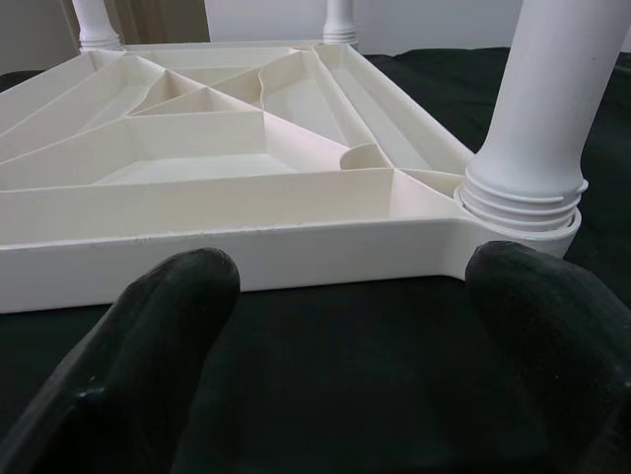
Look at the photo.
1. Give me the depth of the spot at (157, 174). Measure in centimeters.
Approximately 28.5 centimeters.
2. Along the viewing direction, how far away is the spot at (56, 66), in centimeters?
The depth is 43.2 centimeters.
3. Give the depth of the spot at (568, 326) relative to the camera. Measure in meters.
Looks like 0.064 meters.
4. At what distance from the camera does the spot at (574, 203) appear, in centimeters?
17.1 centimeters, roughly.
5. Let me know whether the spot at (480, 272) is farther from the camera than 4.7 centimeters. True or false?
True.
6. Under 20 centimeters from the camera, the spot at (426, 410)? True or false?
True.
